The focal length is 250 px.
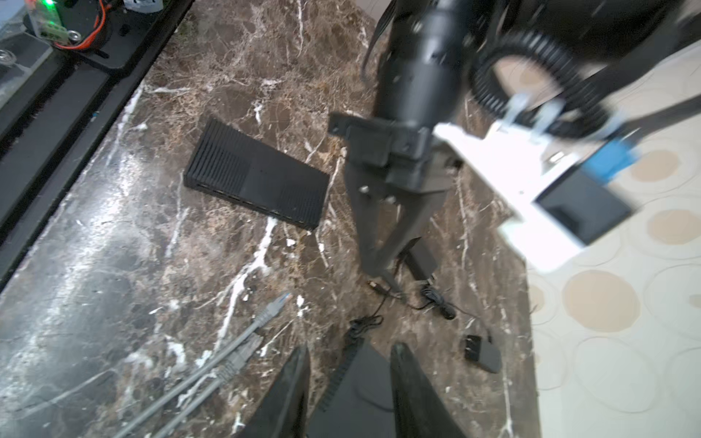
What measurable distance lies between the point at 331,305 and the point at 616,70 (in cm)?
28.2

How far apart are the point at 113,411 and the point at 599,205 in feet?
1.089

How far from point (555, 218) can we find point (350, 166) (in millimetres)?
113

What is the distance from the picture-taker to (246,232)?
26.7 cm

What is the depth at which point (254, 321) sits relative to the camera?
246mm

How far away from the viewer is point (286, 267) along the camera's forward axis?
279mm

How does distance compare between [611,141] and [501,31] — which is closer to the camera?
[611,141]

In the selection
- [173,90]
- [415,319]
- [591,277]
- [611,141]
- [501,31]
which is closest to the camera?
[611,141]

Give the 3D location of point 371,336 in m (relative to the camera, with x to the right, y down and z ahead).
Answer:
(0.027, 0.141, 0.311)

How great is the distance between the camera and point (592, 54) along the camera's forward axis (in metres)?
0.118

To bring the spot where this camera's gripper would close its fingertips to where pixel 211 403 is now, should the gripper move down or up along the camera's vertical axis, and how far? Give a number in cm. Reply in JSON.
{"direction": "down", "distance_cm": 10.4}

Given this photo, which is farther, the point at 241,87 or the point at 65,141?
the point at 241,87

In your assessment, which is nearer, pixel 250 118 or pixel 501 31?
pixel 501 31

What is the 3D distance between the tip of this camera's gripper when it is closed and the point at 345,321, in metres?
0.215

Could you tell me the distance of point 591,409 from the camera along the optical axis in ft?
1.383

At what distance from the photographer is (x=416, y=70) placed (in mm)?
132

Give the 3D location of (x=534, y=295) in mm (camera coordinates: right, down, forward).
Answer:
(408, 163, 543)

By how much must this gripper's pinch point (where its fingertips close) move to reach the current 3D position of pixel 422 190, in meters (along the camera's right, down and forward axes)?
(0.038, -0.063, 0.032)

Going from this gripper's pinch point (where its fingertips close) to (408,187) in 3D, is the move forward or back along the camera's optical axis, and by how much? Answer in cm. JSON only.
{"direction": "forward", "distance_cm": 3.0}

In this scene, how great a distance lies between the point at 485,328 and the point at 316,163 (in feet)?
1.250

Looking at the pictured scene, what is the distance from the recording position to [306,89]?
352mm

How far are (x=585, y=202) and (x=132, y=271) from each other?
0.313 metres

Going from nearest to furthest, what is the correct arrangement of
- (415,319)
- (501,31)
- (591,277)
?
(501,31) → (415,319) → (591,277)

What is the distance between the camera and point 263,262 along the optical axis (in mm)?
268

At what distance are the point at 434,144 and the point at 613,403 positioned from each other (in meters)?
0.582

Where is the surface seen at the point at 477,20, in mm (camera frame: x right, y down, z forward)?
(68, -98, 130)

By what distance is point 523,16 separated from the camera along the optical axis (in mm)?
118
